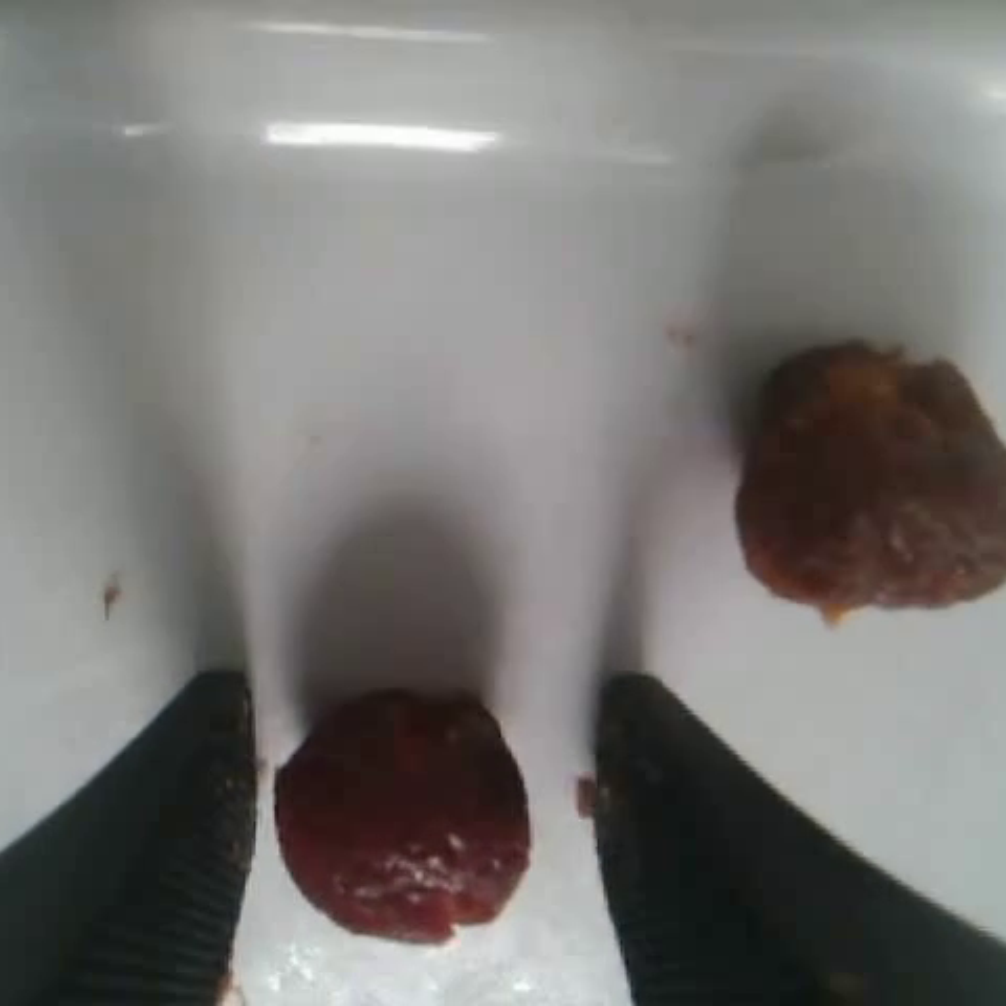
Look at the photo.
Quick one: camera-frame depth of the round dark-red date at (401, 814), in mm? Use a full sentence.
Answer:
In camera coordinates, the round dark-red date at (401, 814) has a depth of 102 mm.
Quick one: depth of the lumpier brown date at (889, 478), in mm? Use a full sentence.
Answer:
In camera coordinates, the lumpier brown date at (889, 478) has a depth of 96 mm.
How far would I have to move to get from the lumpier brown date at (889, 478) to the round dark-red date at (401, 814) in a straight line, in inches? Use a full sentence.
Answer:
Measured in 3D, the distance from the lumpier brown date at (889, 478) to the round dark-red date at (401, 814) is 2.2 in.
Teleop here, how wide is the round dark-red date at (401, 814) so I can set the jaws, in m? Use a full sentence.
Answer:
Measured across, the round dark-red date at (401, 814) comes to 0.026 m.
